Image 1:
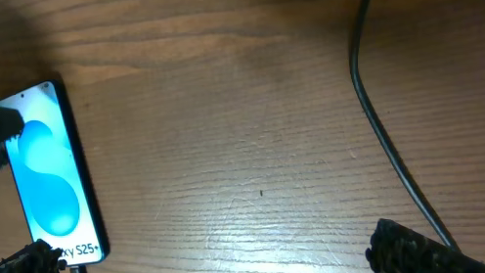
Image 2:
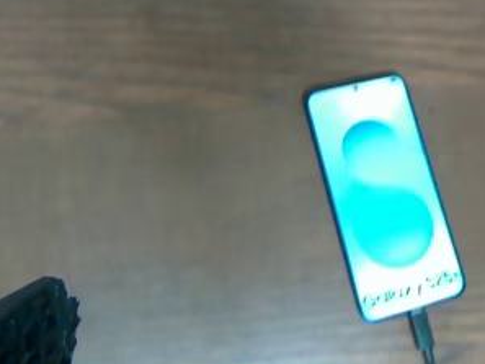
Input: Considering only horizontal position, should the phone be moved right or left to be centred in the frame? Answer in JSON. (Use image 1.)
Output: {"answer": "right"}
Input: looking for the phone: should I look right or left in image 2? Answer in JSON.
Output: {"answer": "right"}
